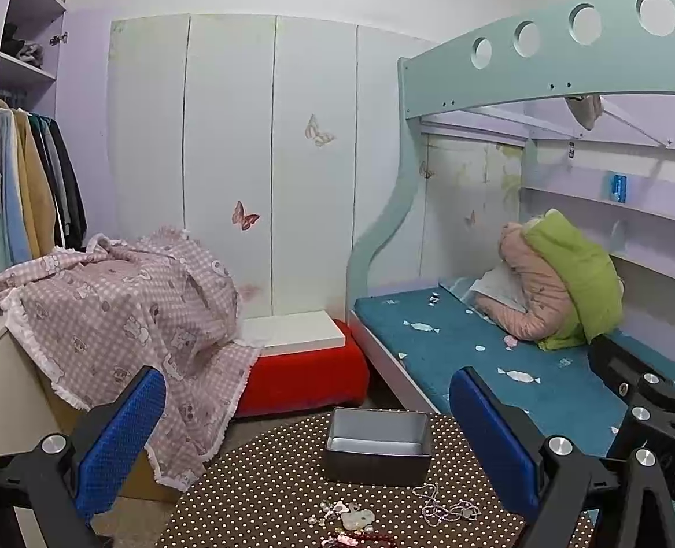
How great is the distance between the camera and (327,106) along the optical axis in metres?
1.52

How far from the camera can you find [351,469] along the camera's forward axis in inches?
16.88

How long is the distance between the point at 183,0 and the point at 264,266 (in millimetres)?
1362

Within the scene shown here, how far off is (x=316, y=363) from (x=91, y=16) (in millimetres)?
1878

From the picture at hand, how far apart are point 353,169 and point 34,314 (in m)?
1.44

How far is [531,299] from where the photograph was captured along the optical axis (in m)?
1.36

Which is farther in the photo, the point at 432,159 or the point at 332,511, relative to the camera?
the point at 432,159

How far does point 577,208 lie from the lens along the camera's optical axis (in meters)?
1.57

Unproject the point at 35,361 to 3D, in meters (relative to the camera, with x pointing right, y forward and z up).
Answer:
(-0.835, 0.702, -0.252)

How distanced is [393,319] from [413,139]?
88.3cm

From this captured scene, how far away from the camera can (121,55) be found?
3.724 ft

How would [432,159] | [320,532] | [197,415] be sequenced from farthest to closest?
[432,159] → [197,415] → [320,532]

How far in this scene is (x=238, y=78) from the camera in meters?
1.36

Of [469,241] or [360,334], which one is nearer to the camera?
[360,334]

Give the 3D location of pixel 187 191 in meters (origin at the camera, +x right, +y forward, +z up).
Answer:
(-0.655, 1.438, 0.365)

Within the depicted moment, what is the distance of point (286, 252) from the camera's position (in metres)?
1.67

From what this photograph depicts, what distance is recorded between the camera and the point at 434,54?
125.2cm

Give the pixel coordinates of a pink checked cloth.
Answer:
[122,315]
